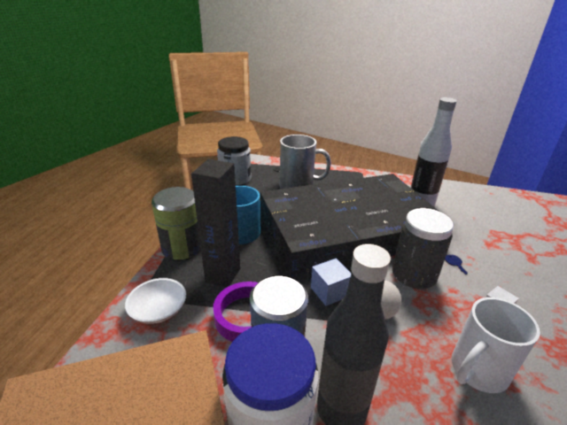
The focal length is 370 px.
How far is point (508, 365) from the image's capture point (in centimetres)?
42.1

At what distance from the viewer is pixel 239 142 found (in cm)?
84.2

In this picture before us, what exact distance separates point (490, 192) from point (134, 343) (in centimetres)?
81.7

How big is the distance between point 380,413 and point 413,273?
223 millimetres

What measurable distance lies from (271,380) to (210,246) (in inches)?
10.91

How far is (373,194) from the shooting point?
74.7 cm

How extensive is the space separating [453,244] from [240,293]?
41.6cm

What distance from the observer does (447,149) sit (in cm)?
72.5

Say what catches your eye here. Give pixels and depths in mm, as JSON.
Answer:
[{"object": "cube", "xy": [330, 281], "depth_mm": 546}, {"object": "mug", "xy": [493, 349], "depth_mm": 417}, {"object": "jar", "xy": [270, 377], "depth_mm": 313}, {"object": "bottle", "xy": [354, 343], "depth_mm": 332}]

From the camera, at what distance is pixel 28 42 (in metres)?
2.288

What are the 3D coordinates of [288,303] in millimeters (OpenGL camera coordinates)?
(5, -100, -406)

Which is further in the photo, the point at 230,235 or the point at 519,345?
the point at 230,235

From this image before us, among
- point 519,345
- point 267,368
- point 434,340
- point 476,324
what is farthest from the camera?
point 434,340

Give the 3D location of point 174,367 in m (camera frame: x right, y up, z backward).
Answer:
(-0.109, -0.156, -0.370)

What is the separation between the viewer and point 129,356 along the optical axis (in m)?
0.380

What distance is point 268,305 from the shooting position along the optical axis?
402mm

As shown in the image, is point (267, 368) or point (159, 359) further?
point (159, 359)

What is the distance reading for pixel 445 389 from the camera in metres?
0.455
